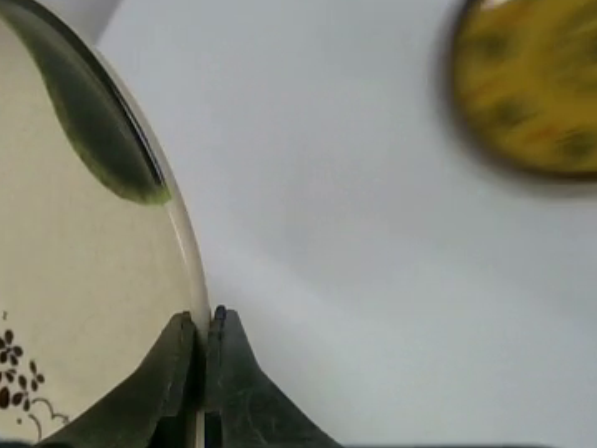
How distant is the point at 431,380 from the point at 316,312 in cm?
7.6

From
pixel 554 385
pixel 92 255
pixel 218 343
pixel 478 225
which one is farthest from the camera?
pixel 478 225

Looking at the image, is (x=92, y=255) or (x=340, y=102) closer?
(x=92, y=255)

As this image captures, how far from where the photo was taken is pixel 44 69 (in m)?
0.156

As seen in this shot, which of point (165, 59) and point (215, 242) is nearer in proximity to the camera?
point (215, 242)

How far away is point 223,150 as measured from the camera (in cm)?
45.1

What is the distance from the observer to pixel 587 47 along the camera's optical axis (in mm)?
338

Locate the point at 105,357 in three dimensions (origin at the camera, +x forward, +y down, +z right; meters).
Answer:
(0.170, 0.035, -0.051)

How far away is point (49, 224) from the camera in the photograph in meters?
0.175

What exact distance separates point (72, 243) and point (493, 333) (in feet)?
0.719

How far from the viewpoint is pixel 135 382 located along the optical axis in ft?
0.325

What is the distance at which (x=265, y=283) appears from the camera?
0.398 metres

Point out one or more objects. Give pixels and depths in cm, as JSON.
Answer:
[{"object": "cream speckled plate", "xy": [37, 222], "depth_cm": 17.8}]

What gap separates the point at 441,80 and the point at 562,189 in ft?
0.310

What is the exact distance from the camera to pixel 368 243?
1.217 ft

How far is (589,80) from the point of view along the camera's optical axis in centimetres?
33.2

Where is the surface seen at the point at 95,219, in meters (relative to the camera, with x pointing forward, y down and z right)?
(0.159, -0.001, -0.050)

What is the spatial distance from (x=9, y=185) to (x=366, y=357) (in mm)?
220
